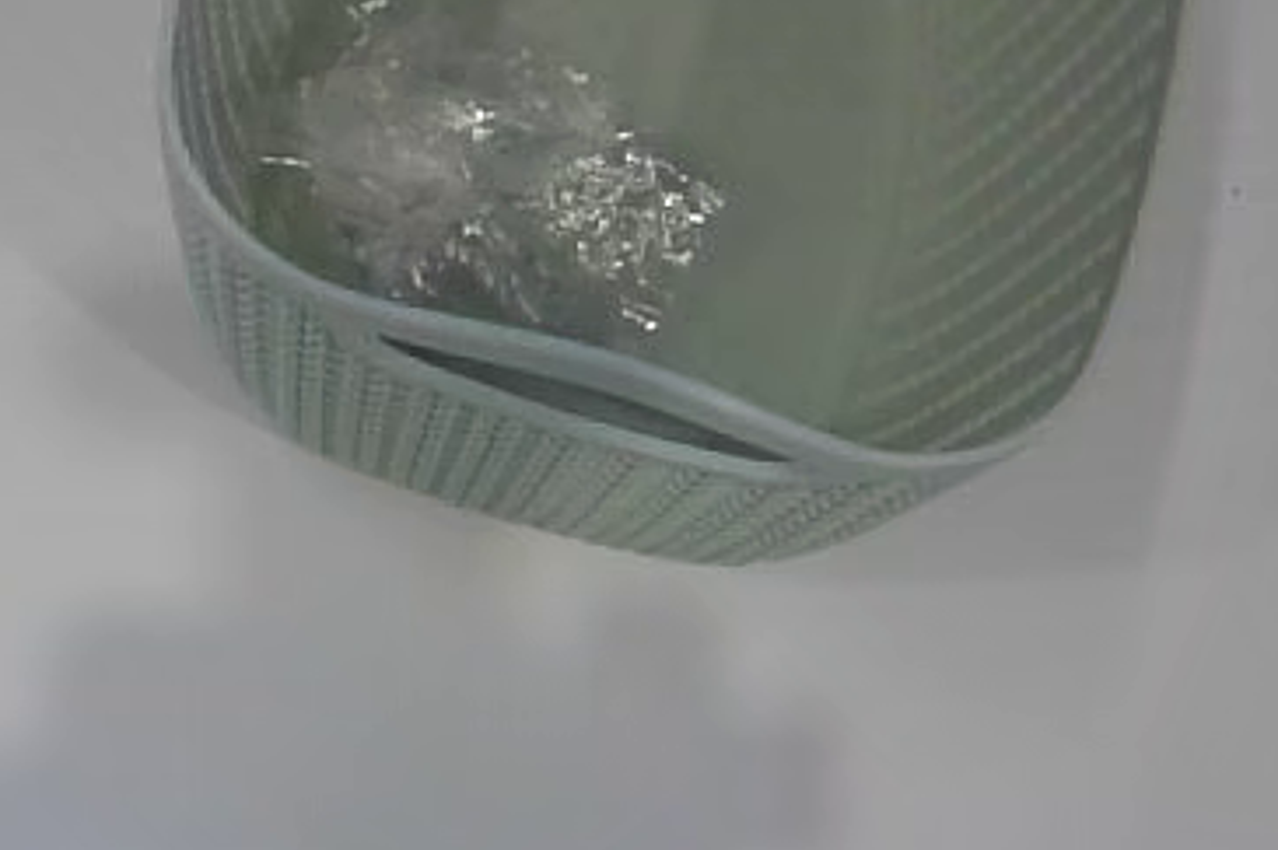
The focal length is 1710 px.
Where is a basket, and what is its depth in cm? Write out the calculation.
Location: (502, 466)
Edge pixels: (180, 234), (1132, 234)
Apparent size = 1132 - 180 = 952 px
Real size ≈ 14.5 cm
Depth = focal length · real size / apparent size = 1710 · 14.5 / 952 = 26.0 cm
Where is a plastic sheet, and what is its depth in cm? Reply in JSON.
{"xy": [467, 187], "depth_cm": 32.1}
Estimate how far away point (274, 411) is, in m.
0.313
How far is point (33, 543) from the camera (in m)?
0.318
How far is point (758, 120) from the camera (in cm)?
36.1
